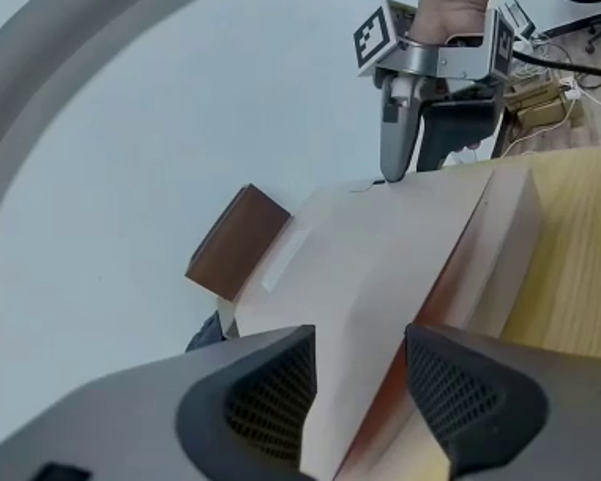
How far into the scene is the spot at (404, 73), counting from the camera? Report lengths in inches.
7.3 inches
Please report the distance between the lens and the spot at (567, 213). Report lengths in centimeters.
10.9 centimeters
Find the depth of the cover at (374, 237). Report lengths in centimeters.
20.2 centimeters
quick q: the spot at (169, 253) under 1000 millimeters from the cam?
yes
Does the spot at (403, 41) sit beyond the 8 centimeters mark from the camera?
yes
